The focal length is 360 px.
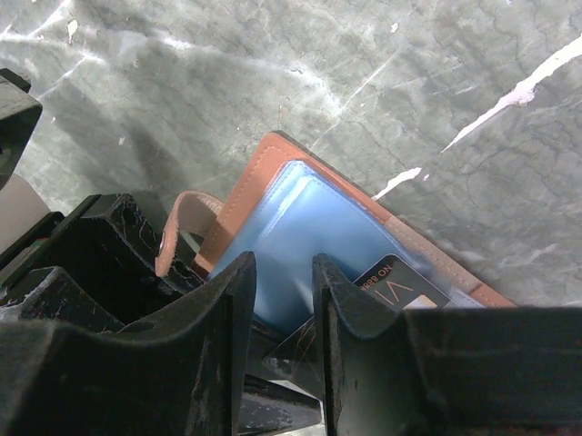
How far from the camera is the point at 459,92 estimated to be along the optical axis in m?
0.12

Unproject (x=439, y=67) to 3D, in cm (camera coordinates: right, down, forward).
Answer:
(4.7, -4.9, 11.7)

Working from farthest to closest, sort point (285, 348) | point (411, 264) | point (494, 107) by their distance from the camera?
1. point (285, 348)
2. point (411, 264)
3. point (494, 107)

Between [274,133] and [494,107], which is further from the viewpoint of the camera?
[274,133]

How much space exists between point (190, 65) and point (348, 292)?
0.11 metres

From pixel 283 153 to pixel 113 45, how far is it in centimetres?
8.4

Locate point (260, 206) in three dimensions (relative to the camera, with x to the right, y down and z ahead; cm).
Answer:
(-1.6, -0.4, 15.0)

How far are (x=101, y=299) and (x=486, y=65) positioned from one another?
0.17 metres

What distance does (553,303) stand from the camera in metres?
0.14

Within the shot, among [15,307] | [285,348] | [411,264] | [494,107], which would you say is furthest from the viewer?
[285,348]

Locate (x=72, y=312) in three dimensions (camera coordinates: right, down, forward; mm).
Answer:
(-71, 31, 111)

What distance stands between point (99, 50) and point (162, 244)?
86mm

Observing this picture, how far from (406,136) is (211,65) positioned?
0.08 metres

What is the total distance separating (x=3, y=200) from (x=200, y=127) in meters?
0.07

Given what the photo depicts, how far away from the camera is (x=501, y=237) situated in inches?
5.23

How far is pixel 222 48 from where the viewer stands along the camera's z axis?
0.441ft

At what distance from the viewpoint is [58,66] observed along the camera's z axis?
6.22 inches

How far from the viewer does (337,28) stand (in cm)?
12.1

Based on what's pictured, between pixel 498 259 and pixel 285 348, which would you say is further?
pixel 285 348

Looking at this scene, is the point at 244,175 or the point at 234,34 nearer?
the point at 234,34

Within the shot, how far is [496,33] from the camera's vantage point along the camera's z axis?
4.30 inches

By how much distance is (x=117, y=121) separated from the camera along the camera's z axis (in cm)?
16.0

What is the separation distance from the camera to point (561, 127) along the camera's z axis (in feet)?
0.37
